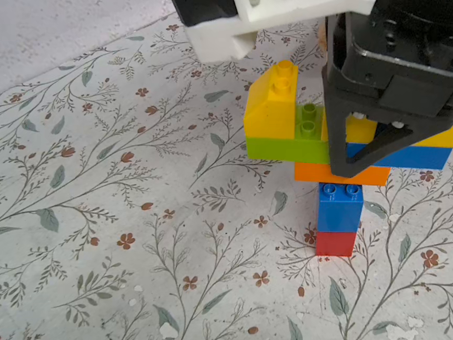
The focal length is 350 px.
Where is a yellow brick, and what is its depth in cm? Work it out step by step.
Location: (269, 118)
Edges: (247, 98), (295, 100)
Apparent span = sqrt((295 - 247)^2 + (100 - 98)^2) = 48 px
Actual span ≈ 2.9 cm
Depth = focal length * actual span / apparent span = 350 * 2.9 / 48 = 21.1 cm
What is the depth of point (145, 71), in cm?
47.4
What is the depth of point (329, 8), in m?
0.158
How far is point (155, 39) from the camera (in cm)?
51.5
